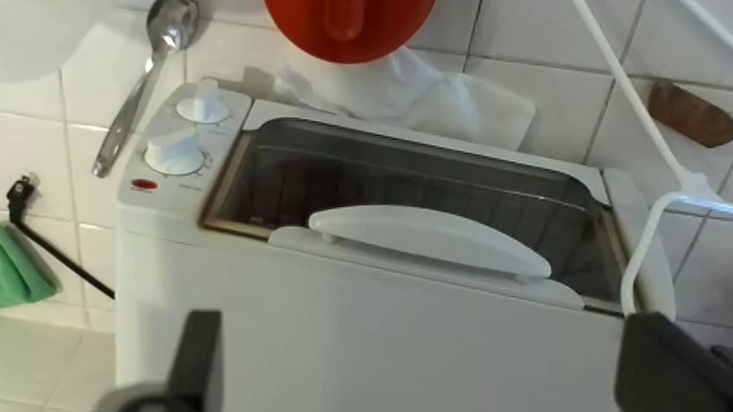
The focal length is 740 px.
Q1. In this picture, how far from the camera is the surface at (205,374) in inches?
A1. Approximately 4.9 inches

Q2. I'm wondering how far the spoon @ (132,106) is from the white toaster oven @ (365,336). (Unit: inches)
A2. Approximately 11.9 inches

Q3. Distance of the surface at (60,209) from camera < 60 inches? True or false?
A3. True

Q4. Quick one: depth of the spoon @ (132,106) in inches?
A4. Approximately 24.9 inches

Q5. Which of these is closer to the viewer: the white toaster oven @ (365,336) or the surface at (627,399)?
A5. The surface at (627,399)

